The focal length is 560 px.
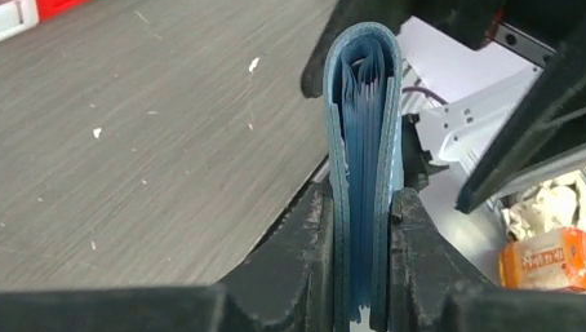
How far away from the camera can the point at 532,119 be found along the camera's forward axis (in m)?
0.174

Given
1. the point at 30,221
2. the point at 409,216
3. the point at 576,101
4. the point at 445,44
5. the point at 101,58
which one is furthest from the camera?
the point at 445,44

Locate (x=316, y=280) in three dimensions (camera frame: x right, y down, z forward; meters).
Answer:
(0.004, 0.018, 0.092)

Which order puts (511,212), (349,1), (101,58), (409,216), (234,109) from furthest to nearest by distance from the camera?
(511,212)
(234,109)
(101,58)
(349,1)
(409,216)

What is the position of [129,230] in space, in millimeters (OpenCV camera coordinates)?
(-146, 57, 537)

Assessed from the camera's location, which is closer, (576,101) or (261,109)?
(576,101)

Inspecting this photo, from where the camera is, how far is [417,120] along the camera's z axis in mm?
628

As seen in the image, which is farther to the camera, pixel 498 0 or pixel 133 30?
pixel 133 30

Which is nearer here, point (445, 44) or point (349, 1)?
point (349, 1)

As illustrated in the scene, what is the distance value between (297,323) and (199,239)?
523mm

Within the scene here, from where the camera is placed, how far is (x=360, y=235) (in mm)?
124

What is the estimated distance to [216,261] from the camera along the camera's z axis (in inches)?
23.00

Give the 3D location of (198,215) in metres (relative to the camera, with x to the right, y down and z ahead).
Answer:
(-0.094, 0.048, 0.589)

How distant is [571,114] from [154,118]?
47.4cm

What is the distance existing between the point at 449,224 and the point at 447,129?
0.323 m

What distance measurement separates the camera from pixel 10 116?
0.501 meters

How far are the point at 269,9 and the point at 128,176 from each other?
33.5 cm

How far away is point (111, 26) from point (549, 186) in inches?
30.71

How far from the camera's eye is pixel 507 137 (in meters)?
0.177

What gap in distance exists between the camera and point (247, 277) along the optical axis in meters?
0.085

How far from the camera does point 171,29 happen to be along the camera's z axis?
64.8 cm

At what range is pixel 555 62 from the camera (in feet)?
0.566

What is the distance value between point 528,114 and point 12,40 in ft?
1.597
